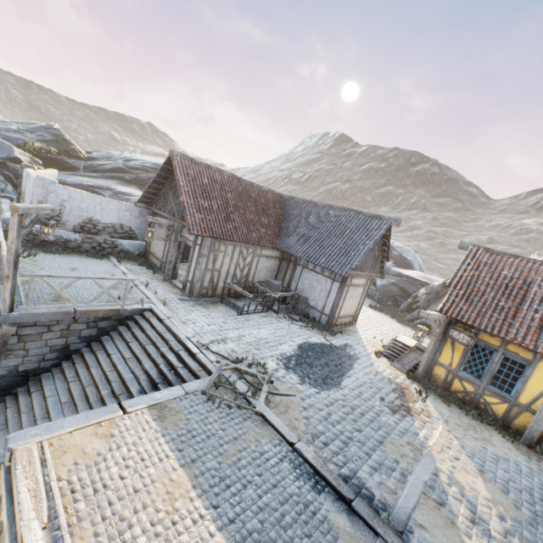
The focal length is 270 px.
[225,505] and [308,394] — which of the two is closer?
[225,505]

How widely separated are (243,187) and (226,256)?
15.2 feet

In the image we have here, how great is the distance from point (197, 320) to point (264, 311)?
379 centimetres

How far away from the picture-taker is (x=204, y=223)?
11.6 m

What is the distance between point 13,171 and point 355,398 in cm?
2424

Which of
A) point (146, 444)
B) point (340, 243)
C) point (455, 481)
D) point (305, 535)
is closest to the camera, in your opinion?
point (305, 535)

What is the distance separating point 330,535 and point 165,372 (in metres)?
5.43

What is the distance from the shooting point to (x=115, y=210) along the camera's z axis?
47.9 ft

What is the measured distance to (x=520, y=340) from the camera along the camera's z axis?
8.69 m

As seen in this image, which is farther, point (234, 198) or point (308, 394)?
point (234, 198)

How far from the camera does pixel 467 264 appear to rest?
11.1 meters

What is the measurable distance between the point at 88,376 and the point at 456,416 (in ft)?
39.3

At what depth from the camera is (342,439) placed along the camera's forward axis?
21.5ft

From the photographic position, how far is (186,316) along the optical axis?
34.1 feet

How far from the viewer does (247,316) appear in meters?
12.1

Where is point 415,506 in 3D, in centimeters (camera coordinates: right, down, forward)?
(283, 463, 534)

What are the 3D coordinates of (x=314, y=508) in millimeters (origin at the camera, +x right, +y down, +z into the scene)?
(753, 4166, 4770)

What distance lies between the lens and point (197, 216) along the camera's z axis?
11523 mm

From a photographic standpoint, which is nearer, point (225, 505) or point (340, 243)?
point (225, 505)

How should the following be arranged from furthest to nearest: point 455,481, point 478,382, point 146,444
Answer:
1. point 478,382
2. point 455,481
3. point 146,444

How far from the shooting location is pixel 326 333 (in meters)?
12.8

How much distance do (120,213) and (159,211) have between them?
248 centimetres

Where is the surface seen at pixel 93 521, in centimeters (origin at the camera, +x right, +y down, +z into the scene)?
(-243, 342, 372)
